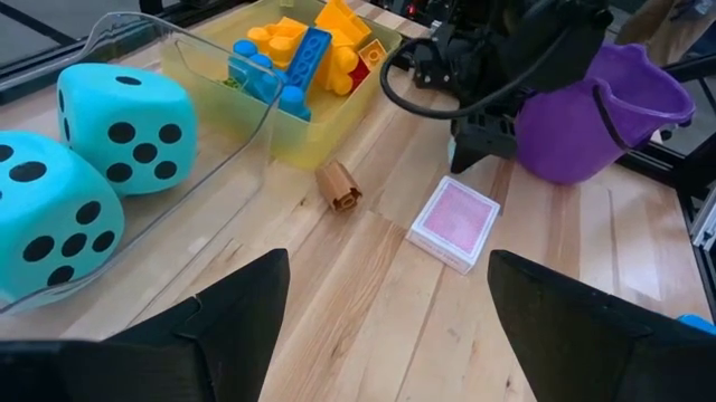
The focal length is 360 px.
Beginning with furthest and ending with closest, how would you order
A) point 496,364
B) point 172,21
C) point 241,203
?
point 172,21 → point 241,203 → point 496,364

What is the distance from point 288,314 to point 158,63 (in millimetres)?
363

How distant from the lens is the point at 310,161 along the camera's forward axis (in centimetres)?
36.8

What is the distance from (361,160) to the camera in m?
0.409

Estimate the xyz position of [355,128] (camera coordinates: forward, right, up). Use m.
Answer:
(0.443, -0.006, 0.092)

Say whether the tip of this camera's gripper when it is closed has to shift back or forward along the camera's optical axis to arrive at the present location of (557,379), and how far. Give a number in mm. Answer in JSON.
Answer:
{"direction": "back", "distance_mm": 34}

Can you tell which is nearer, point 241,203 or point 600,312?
point 600,312

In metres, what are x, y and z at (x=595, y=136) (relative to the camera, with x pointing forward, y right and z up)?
(0.375, 0.246, 0.071)

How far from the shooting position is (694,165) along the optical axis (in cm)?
48.8

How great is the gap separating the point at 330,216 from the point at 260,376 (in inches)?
10.45

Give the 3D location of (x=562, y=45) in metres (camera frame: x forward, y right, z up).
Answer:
(0.249, 0.140, 0.111)

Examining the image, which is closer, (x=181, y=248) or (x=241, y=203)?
(x=181, y=248)

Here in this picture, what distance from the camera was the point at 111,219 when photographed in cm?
24.9

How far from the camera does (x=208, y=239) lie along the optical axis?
303 millimetres

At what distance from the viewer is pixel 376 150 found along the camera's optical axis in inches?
16.71

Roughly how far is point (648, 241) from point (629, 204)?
2.29 inches

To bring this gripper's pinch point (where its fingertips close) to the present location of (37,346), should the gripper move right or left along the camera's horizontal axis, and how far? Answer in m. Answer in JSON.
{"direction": "left", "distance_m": 0.041}

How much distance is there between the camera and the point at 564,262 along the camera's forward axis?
0.372 metres

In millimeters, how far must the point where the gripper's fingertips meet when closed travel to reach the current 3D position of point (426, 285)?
222

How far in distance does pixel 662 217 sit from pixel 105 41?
0.721m

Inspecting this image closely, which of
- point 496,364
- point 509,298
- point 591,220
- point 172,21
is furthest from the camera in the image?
point 172,21

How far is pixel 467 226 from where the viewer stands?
0.353 metres

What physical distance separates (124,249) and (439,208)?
10.73 inches

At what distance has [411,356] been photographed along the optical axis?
0.275 m

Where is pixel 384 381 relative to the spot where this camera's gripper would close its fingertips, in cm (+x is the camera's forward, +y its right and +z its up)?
(15.0, 0.7, -10.8)

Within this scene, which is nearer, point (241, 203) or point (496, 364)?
point (496, 364)

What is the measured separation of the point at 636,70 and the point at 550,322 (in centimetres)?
49.1
